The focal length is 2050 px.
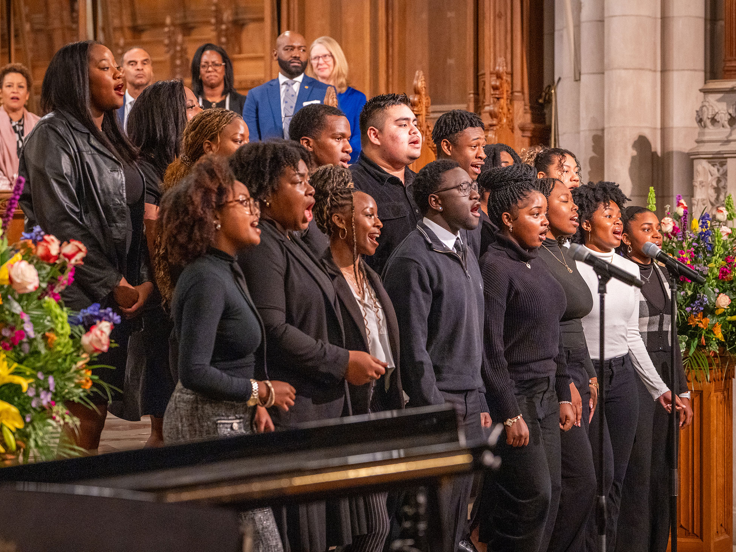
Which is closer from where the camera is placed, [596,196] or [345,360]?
[345,360]

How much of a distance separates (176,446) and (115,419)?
27.8 ft

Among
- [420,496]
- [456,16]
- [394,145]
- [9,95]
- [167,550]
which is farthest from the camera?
[456,16]

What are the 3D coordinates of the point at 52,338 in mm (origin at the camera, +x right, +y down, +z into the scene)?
(-741, 147, 4812)

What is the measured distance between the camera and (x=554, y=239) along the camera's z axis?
9422 millimetres

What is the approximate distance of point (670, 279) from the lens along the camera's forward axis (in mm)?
8469

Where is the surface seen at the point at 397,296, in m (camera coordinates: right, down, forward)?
(0.11, 0.07, 7.38)

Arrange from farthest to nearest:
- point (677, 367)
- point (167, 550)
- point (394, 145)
1. point (677, 367)
2. point (394, 145)
3. point (167, 550)

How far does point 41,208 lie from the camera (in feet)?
22.7

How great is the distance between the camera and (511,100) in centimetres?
1730

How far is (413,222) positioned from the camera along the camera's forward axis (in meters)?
8.60

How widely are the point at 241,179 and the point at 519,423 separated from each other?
6.31 feet

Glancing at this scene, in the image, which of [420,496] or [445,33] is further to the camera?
[445,33]

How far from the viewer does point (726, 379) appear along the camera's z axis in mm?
11985

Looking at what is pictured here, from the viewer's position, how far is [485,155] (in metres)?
10.2

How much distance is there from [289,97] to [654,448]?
3.51 m

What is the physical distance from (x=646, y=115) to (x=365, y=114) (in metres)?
7.02

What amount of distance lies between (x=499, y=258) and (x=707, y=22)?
313 inches

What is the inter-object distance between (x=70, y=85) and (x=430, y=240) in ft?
4.70

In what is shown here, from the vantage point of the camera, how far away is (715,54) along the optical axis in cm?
1570

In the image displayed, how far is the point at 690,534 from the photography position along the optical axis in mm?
11680

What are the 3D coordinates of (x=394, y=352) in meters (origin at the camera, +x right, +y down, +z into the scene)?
(0.09, 0.26, 6.99)

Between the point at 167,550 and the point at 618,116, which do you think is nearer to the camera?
the point at 167,550
